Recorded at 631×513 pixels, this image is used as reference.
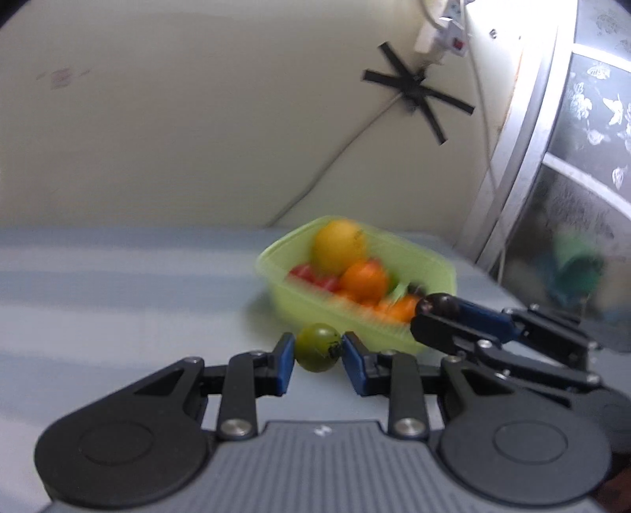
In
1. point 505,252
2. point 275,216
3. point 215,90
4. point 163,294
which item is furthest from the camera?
point 505,252

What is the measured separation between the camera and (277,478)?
0.04m

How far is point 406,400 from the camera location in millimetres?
70

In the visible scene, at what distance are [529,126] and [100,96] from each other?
728 mm

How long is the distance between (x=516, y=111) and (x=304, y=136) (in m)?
0.44

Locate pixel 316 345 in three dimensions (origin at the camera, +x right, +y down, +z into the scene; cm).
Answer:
(-0.3, 3.6, 13.6)

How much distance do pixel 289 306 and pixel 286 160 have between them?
234 millimetres

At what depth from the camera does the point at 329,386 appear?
215 mm

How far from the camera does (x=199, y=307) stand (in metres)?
0.25

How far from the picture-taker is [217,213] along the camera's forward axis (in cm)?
39.8

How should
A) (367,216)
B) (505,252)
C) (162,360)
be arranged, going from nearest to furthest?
(162,360) < (367,216) < (505,252)

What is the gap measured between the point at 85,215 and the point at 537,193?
79.7 cm

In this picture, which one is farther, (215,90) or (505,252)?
(505,252)

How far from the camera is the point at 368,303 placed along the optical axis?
257 mm

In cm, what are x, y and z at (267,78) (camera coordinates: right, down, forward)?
(-7.0, -24.5, 31.3)

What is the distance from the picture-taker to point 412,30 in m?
0.32

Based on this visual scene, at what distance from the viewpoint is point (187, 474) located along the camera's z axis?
4.1cm

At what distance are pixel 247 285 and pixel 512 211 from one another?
21.41 inches

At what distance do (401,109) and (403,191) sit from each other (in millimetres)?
148

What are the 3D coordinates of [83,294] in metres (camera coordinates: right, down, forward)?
(-0.237, 0.024, 0.219)

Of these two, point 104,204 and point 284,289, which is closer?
point 284,289

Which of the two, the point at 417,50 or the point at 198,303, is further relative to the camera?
the point at 417,50

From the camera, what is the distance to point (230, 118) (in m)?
0.33
